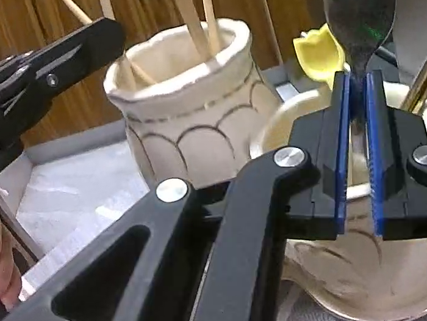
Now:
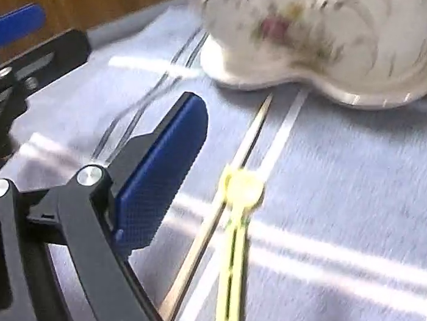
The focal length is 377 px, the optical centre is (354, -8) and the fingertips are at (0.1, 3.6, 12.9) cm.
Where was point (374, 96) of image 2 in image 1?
[372, 316]
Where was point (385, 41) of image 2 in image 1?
[377, 281]
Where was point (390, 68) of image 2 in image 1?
[389, 291]
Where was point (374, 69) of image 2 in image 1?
[369, 296]
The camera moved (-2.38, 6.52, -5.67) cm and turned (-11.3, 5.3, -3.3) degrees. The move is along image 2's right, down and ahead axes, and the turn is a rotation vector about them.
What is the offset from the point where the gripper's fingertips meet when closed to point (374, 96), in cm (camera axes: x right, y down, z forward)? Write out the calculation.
Match in image 1: (372, 316)
Lens distortion: too large to triangulate
Estimated depth ≈ 22.0 cm
Right of the camera = (x − centre x) × depth ÷ focal length = (374 − 354) × 22.0 ÷ 377 = 1.2 cm
Down from the camera = (y − centre y) × depth ÷ focal length = (96 − (-8)) × 22.0 ÷ 377 = 6.1 cm
Offset = (right, down, depth) − fingertips = (1.2, 6.1, 22.0) − (0.1, 3.6, 12.9) = (1.1, 2.5, 9.1) cm
Would closing now pinch that exact spot? no
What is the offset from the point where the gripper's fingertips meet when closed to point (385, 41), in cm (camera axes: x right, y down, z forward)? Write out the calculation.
Match in image 1: (377, 281)
Lens distortion: too large to triangulate
Estimated depth ≈ 20.0 cm
Right of the camera = (x − centre x) × depth ÷ focal length = (385 − 354) × 20.0 ÷ 377 = 1.6 cm
Down from the camera = (y − centre y) × depth ÷ focal length = (41 − (-8)) × 20.0 ÷ 377 = 2.6 cm
Offset = (right, down, depth) − fingertips = (1.6, 2.6, 20.0) − (0.1, 3.6, 12.9) = (1.5, -1.0, 7.1) cm
Would closing now pinch that exact spot? no
